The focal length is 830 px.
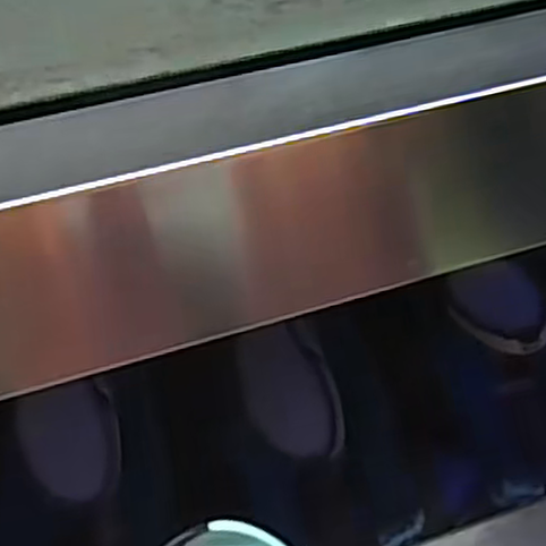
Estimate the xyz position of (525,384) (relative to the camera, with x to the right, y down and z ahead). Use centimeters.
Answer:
(23.4, 10.4, 75.2)

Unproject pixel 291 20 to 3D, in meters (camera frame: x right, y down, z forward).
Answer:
(0.008, -0.102, 0.329)

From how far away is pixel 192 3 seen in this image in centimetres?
34.4

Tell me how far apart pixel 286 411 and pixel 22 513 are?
0.757ft

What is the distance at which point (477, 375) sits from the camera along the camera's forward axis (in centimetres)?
75.9

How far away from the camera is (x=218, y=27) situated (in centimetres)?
33.2

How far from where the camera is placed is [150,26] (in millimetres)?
337

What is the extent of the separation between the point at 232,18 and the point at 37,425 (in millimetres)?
458

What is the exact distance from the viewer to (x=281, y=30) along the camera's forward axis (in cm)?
32.6

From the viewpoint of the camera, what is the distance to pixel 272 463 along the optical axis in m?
0.71

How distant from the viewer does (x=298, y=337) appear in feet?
2.38

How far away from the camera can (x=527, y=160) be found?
674 millimetres

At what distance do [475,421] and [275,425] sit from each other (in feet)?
0.62

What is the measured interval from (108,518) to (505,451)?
1.168 feet

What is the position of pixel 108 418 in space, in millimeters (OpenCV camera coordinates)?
(-133, 119, 729)

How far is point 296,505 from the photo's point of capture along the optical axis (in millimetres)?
699
